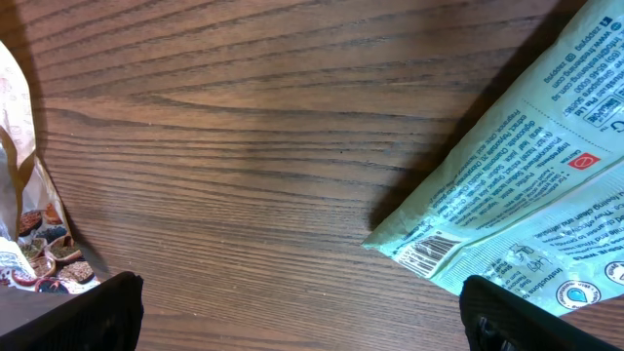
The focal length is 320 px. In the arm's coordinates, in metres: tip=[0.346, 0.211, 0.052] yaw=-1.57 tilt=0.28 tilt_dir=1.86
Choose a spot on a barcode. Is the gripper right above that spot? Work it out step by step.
Barcode: at (421, 257)
Going straight down, the gripper lands at: (342, 192)
Gap right in the picture ≈ 0.037 m
Gap up in the picture ≈ -0.022 m
Picture right, in the arm's axes = (cos(yaw), sin(yaw)) = (cos(-1.57), sin(-1.57)) = (0.001, -1.000)
Picture up, in the arm's axes = (-sin(yaw), cos(yaw)) = (1.000, 0.001)
Move = gap right * picture right + gap up * picture up = 0.037 * (0.001, -1.000) + (-0.022) * (1.000, 0.001) = (-0.022, -0.037) m
New position = tip + move = (0.346, 0.211) + (-0.022, -0.037) = (0.324, 0.174) m
Length of the move = sqrt((-0.022)^2 + (-0.037)^2) = 0.043 m
Lined up (within 0.02 m)? 0.043 >= 0.02, so no
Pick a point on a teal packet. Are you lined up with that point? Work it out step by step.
Teal packet: at (510, 218)
Going straight down, the gripper lands at: (342, 192)
Gap right in the picture ≈ 0.064 m
Gap up in the picture ≈ 0.006 m, ignoring height (the point only appears below the landing spot because of the viewpoint)
Picture right, in the arm's axes = (cos(yaw), sin(yaw)) = (cos(-1.57), sin(-1.57)) = (0.001, -1.000)
Picture up, in the arm's axes = (-sin(yaw), cos(yaw)) = (1.000, 0.001)
Move = gap right * picture right + gap up * picture up = 0.064 * (0.001, -1.000) + 0.006 * (1.000, 0.001) = (0.006, -0.064) m
New position = tip + move = (0.346, 0.211) + (0.006, -0.064) = (0.352, 0.147) m
Length of the move = sqrt(0.006^2 + (-0.064)^2) = 0.064 m
Lined up (within 0.02 m)? 0.064 >= 0.02, so no
